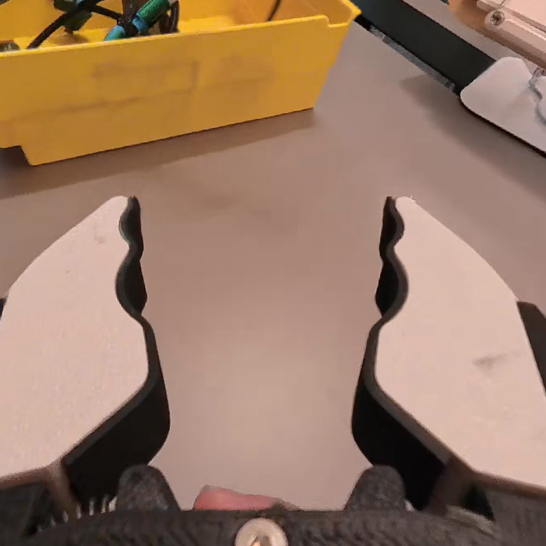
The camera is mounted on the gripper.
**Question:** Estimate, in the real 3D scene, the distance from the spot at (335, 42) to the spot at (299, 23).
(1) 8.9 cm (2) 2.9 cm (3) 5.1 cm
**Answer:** (3) 5.1 cm

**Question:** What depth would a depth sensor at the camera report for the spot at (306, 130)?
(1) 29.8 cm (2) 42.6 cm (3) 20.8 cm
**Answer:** (2) 42.6 cm

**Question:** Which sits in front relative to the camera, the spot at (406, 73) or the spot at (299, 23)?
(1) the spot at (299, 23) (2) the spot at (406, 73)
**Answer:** (1) the spot at (299, 23)

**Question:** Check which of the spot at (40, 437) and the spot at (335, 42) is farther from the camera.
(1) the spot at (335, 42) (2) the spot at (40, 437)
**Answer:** (1) the spot at (335, 42)

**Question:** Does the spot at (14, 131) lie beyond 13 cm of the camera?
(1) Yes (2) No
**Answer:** (1) Yes

